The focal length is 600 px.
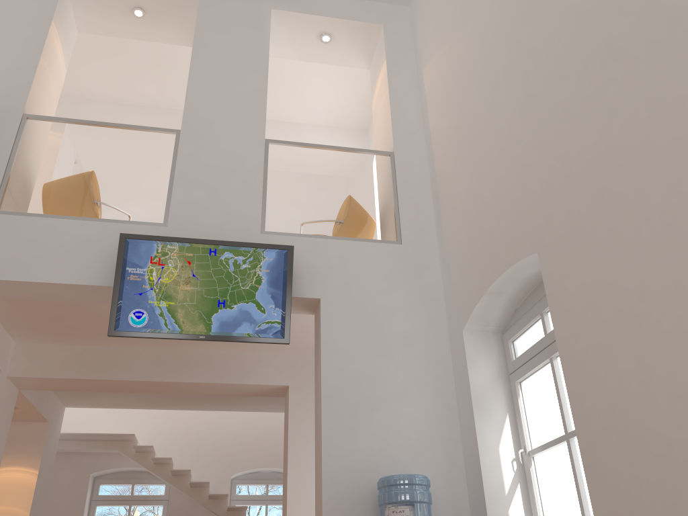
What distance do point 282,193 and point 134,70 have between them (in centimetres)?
384

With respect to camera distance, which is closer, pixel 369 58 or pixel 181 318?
pixel 181 318

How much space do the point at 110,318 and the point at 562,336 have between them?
3.25 meters

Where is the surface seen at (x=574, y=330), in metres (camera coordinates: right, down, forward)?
(1.27, 0.40, 3.27)

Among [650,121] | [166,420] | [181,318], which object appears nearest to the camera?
[650,121]

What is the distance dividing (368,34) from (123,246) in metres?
4.07

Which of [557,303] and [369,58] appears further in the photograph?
[369,58]

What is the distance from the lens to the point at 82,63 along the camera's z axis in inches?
310

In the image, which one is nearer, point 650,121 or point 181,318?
point 650,121

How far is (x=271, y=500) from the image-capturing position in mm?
10502

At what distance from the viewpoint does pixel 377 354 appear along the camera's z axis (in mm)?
4940

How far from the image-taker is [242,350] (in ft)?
23.7

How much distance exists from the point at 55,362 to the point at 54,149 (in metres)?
2.70

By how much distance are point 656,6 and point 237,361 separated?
574cm

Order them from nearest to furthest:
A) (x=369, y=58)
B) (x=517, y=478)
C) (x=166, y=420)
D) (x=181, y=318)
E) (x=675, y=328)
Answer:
(x=675, y=328) < (x=517, y=478) < (x=181, y=318) < (x=369, y=58) < (x=166, y=420)

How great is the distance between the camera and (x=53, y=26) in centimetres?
611

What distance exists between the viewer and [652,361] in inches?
104

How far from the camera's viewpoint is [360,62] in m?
7.48

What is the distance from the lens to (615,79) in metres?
3.06

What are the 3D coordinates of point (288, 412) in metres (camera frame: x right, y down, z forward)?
(-0.65, 1.82, 7.03)

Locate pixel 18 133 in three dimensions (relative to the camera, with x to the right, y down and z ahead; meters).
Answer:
(-2.92, -1.12, 5.34)

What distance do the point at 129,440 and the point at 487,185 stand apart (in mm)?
7564

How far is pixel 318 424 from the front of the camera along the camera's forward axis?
15.4 feet
